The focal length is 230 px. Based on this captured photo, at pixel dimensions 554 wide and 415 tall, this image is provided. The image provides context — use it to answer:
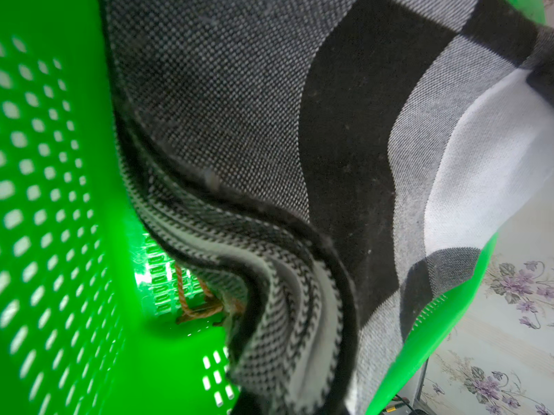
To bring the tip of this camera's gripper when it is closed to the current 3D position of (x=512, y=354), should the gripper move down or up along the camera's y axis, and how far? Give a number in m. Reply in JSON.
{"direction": "down", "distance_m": 0.210}

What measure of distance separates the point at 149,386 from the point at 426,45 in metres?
0.23

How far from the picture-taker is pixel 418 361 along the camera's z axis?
0.599ft

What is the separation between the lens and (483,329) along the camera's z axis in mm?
441

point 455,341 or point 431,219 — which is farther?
point 455,341

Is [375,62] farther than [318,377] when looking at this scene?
Yes

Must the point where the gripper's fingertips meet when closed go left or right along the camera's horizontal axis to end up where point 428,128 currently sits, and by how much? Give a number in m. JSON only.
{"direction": "right", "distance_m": 0.081}

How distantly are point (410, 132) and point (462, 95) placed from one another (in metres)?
0.04

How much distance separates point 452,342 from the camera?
49.3 cm

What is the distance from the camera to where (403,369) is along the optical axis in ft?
0.57

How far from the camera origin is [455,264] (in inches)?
7.76

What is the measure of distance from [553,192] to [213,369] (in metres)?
0.54

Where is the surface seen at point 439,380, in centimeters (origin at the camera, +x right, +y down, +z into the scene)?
(38.5, 38.5, 52.7)

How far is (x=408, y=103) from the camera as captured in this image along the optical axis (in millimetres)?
114

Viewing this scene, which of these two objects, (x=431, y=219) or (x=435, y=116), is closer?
(x=435, y=116)

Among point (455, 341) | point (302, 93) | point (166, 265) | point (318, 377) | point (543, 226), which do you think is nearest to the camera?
point (318, 377)

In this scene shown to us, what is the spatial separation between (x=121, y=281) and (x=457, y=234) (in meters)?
0.24

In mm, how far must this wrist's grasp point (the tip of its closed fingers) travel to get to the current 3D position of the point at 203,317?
102

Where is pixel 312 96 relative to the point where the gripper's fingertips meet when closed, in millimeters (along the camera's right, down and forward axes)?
(6, -88, -10)

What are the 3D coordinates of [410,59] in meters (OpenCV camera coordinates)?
(0.061, -0.063, 0.101)

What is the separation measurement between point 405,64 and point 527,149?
5.15 inches

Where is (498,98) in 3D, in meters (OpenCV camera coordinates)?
(0.141, -0.065, 0.137)

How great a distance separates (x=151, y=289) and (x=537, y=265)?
0.57 m

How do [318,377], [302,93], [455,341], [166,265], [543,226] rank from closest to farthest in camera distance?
[318,377] < [302,93] < [166,265] < [543,226] < [455,341]

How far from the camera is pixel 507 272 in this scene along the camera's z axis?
1.311 feet

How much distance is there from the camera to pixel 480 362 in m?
0.45

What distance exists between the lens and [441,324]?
0.20 meters
